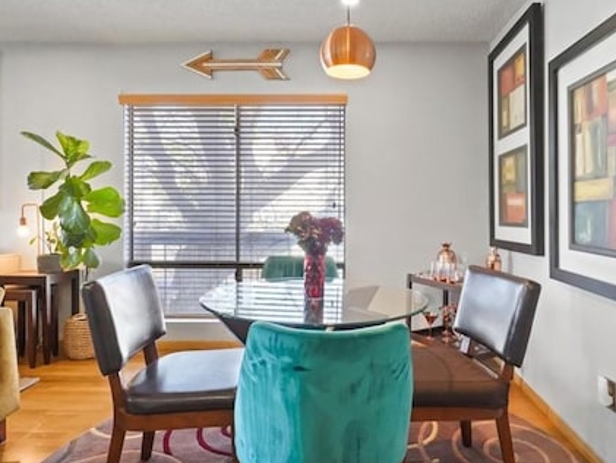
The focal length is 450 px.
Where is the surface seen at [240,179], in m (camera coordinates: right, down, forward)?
(-0.53, -0.43, 3.71)

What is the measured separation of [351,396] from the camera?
3.62 ft

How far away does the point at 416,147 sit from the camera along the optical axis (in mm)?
3545

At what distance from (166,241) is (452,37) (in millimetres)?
2810

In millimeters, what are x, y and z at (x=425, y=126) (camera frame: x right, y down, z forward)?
(958, -850, 3529)

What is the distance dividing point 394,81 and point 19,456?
331 centimetres

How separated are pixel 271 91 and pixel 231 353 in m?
2.32

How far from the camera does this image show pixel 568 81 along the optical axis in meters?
2.07

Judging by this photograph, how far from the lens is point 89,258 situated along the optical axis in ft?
11.3

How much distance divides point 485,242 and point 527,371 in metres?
1.08

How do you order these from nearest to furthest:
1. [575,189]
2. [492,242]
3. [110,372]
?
[110,372], [575,189], [492,242]

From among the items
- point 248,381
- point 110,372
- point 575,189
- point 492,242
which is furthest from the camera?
point 492,242

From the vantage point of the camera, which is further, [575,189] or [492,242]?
[492,242]

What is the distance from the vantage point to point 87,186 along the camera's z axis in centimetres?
342

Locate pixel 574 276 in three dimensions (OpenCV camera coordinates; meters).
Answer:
(1.29, 0.22, 2.04)

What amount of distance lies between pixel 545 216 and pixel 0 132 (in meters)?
4.20

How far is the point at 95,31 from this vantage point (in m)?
3.49

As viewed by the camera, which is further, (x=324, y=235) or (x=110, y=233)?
(x=110, y=233)

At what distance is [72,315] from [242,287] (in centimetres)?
227

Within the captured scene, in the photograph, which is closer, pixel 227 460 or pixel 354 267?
pixel 227 460

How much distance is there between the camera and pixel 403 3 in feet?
9.20

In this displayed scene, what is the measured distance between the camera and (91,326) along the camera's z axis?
1.65m

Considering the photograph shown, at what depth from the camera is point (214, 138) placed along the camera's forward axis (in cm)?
373
